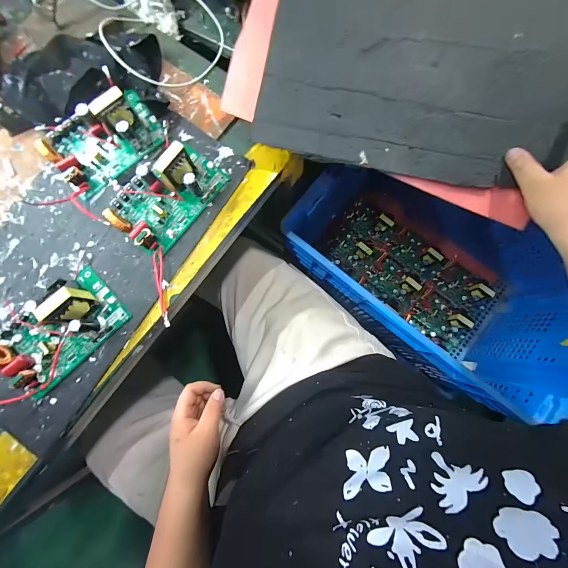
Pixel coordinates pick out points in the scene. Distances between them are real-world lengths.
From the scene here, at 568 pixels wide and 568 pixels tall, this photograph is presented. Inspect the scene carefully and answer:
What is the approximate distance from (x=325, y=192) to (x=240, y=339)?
33.1 centimetres

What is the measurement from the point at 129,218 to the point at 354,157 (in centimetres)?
31.1

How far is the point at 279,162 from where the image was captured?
0.402 m

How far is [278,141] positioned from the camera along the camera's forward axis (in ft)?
1.208

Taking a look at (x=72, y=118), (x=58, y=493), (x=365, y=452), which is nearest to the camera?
(x=365, y=452)

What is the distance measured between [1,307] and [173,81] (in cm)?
39.5

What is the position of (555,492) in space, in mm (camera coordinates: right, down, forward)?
(148, 113, 154)

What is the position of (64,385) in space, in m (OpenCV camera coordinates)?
(-0.275, 0.128, 0.356)

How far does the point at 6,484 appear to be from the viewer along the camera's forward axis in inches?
13.78

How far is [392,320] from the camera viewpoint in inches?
20.69

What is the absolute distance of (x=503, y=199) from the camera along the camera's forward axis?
1.216 ft

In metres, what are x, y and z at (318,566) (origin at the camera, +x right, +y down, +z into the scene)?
(0.022, 0.184, 0.185)

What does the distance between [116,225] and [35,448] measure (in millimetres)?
285

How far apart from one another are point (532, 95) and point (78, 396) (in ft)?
2.159

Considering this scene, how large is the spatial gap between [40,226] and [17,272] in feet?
0.223

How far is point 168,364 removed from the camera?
104.3 centimetres

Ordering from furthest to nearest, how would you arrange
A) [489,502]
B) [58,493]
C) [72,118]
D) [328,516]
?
[58,493]
[72,118]
[328,516]
[489,502]

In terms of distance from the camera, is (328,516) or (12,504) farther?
(12,504)

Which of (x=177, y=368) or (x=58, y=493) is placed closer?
(x=58, y=493)

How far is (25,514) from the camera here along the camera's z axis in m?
0.433

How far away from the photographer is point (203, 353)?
1096mm

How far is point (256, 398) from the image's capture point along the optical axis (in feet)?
1.454

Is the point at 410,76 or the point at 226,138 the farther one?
the point at 226,138
